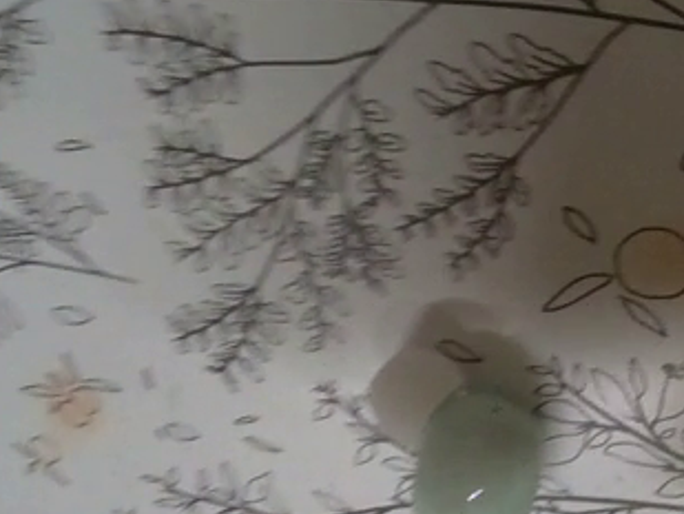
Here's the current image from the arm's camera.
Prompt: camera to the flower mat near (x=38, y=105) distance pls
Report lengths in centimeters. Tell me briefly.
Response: The depth is 12.2 centimeters.

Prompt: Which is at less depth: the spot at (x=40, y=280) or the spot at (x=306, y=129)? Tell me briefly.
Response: The nearer one is the spot at (x=306, y=129).

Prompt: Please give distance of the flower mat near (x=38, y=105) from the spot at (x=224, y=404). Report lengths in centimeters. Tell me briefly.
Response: Around 4.8 centimeters.

